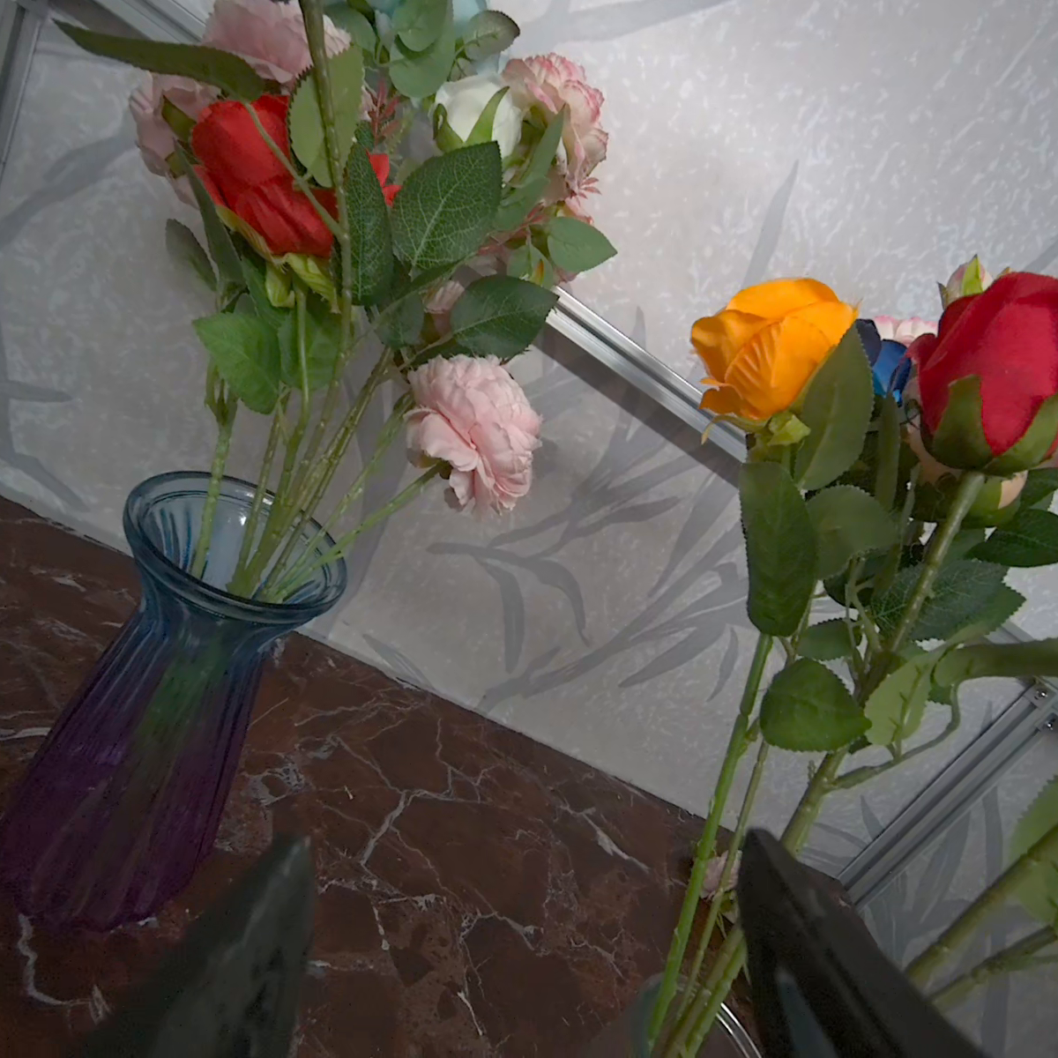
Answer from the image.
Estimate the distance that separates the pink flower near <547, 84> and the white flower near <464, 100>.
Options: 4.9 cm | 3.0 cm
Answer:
4.9 cm
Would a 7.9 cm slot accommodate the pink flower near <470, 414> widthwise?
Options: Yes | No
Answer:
Yes
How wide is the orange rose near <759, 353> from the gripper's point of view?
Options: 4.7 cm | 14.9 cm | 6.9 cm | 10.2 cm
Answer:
4.7 cm
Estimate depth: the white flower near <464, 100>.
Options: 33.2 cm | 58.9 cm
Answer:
33.2 cm
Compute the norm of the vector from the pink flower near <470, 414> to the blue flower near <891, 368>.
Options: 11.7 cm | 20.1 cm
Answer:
20.1 cm
